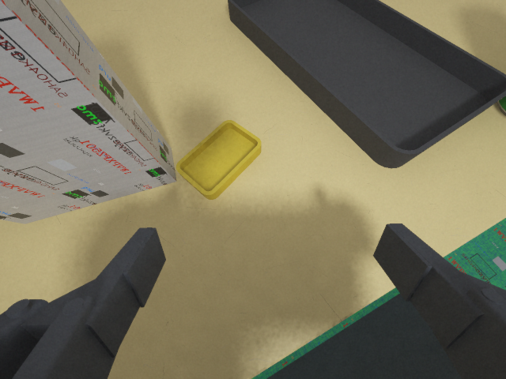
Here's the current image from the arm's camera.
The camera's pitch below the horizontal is 68 deg.
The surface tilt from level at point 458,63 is 90 deg.
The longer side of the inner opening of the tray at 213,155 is 6.3cm.
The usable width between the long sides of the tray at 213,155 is 3.8cm.
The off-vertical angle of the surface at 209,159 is 90 deg.
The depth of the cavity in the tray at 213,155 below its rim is 0.8cm.
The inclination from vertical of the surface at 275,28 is 90 deg.
